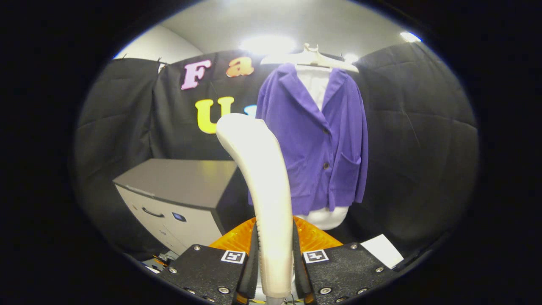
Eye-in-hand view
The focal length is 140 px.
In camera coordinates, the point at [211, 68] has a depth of 68.9cm.
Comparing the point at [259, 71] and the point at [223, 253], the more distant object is the point at [259, 71].
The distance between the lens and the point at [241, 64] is 69.9cm.
